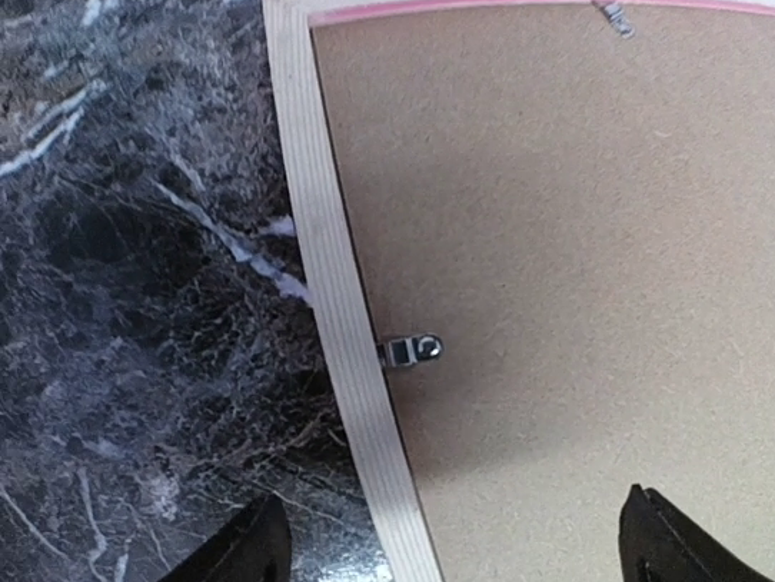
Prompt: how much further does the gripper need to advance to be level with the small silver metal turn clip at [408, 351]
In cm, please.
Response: 6.4

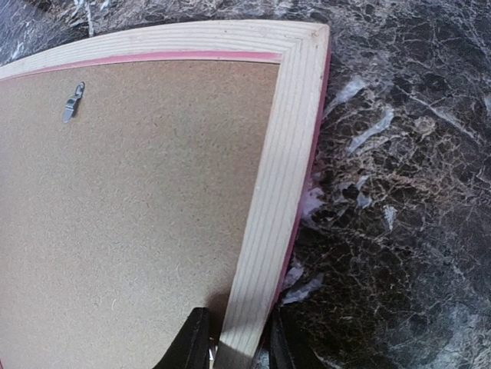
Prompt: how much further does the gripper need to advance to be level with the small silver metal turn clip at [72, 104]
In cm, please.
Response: 7.9

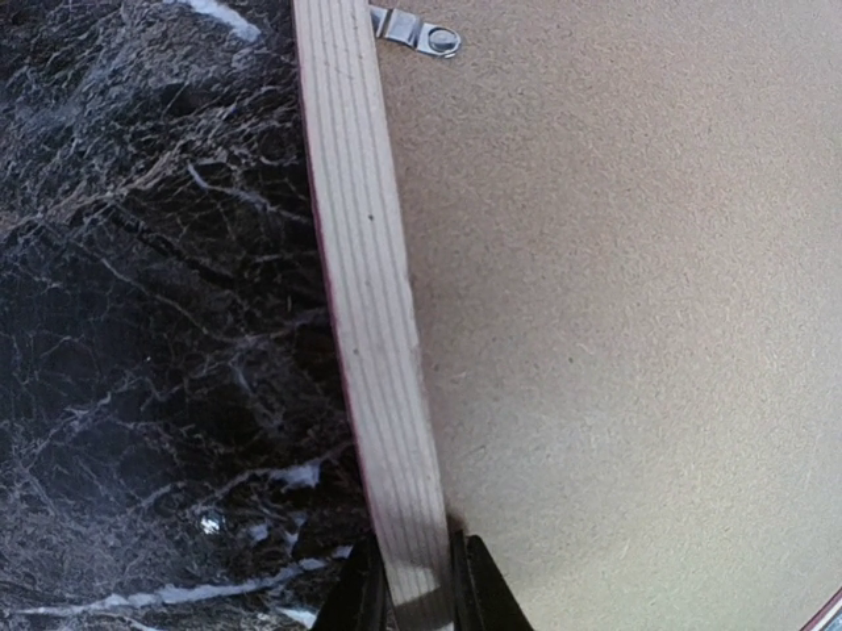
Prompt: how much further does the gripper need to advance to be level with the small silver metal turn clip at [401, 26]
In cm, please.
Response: 4.5

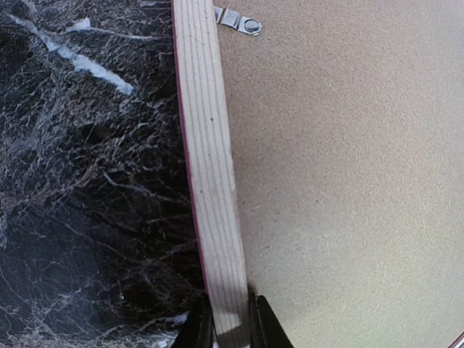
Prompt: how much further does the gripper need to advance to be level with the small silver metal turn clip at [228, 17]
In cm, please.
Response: 4.6

